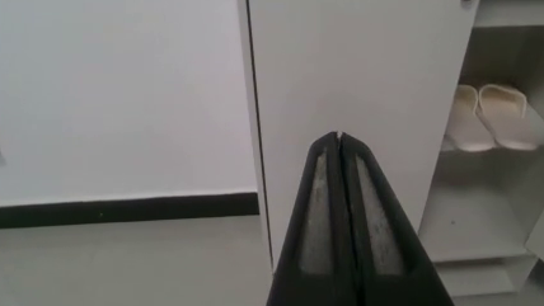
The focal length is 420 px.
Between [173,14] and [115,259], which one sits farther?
[115,259]

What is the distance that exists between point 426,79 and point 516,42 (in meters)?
0.393

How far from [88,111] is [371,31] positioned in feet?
1.962

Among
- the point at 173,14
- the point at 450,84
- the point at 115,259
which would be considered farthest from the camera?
the point at 115,259

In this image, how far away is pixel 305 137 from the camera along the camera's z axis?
0.524 metres

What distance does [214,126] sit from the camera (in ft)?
2.797

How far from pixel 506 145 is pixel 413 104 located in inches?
8.80

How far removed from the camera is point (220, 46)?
2.443 feet

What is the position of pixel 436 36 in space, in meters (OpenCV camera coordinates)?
(0.179, -0.127, 0.443)

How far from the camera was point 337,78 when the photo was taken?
473 millimetres

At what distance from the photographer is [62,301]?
866 millimetres

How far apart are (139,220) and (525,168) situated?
82.6 centimetres

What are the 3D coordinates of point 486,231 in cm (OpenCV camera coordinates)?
(40.6, 14.9, 75.8)

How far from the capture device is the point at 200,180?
0.942 meters

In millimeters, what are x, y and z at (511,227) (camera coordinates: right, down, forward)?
(457, 143, 757)

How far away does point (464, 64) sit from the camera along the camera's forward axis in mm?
757

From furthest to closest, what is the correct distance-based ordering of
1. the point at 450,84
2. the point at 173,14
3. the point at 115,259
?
1. the point at 115,259
2. the point at 173,14
3. the point at 450,84

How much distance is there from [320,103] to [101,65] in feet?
1.514

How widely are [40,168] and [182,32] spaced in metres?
0.447

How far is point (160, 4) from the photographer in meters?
0.702

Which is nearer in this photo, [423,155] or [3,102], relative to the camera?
[423,155]

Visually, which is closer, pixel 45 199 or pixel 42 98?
pixel 42 98

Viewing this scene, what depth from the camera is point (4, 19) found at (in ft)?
2.355
